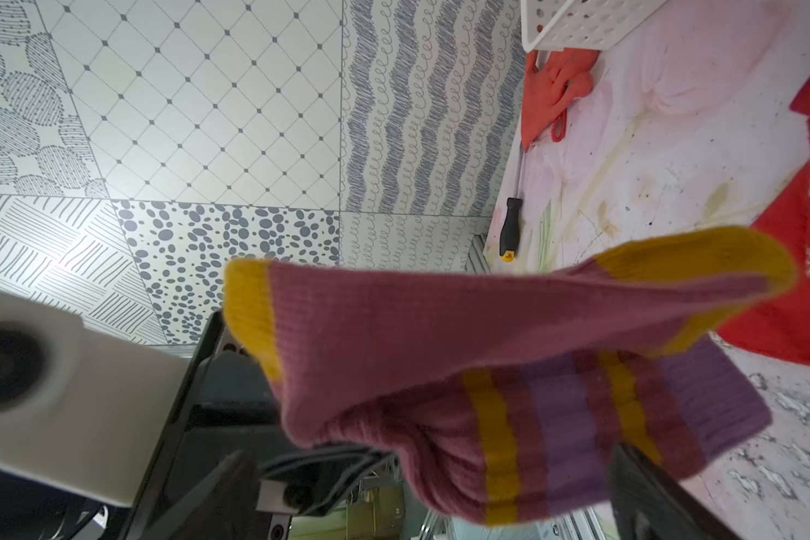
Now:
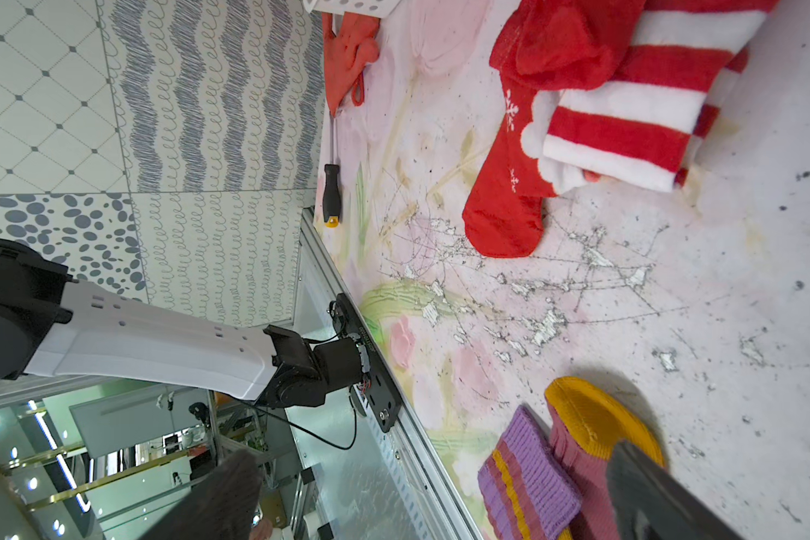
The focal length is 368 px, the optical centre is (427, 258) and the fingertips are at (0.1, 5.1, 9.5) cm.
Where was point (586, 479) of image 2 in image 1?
out of view
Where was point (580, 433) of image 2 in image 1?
out of view
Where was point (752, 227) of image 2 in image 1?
out of view
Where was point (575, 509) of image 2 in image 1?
out of view
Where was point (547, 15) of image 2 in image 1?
out of view
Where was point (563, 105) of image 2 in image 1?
out of view
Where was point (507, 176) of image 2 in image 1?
[799, 256]
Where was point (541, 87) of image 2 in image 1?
out of view
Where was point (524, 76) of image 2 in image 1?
out of view
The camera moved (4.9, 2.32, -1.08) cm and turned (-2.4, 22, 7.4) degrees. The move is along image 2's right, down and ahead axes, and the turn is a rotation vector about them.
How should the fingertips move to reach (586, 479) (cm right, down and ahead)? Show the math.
Same point in image 1: out of view, so can't triangulate
Depth ≈ 24.5 cm
Right of the camera ≈ 10.6 cm
Down from the camera ≈ 13.8 cm
From the fingertips = (right, down, depth) - fingertips = (10.6, 13.8, 24.5) - (0.1, 5.1, 9.5) = (10.5, 8.7, 15.0) cm
If I closed now, would that point be between the fingertips? no
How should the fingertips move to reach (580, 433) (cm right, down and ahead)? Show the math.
Same point in image 1: out of view, so can't triangulate
Depth ≈ 22.7 cm
Right of the camera ≈ 9.5 cm
Down from the camera ≈ 10.1 cm
From the fingertips = (right, down, depth) - fingertips = (9.5, 10.1, 22.7) - (0.1, 5.1, 9.5) = (9.4, 5.0, 13.2) cm
If I closed now, would that point be between the fingertips? no
